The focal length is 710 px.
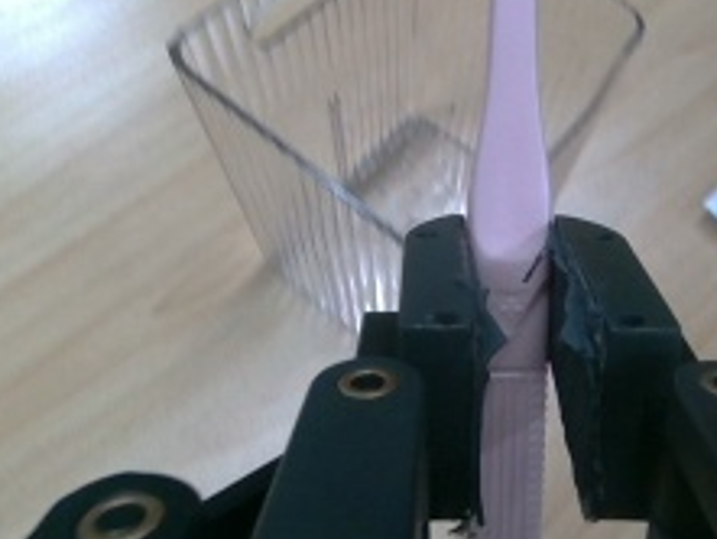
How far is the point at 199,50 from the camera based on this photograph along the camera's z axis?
0.650 ft

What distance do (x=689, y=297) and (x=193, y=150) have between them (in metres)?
0.219

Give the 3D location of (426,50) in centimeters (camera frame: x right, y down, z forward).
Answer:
(2.9, -9.0, 29.1)

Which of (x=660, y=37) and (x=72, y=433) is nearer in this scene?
(x=72, y=433)

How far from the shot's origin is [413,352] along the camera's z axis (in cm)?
8.1

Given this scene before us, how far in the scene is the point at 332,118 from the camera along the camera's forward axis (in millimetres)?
268

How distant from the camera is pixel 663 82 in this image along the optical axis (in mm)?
326

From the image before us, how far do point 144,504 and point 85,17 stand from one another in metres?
0.334

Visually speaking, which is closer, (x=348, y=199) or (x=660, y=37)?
(x=348, y=199)

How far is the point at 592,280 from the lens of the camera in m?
0.088

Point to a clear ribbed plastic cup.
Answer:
[342,144]

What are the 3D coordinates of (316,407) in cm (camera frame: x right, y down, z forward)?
(-0.4, 1.4, 7.3)

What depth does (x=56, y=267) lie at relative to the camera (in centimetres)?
29.3

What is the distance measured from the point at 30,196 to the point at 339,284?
0.481 ft

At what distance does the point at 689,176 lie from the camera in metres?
0.303

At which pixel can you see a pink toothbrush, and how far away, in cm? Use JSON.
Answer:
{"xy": [510, 176], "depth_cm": 9.6}

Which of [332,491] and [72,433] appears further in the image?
[72,433]

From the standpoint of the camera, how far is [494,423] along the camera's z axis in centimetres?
9.8

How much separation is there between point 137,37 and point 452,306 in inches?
11.97
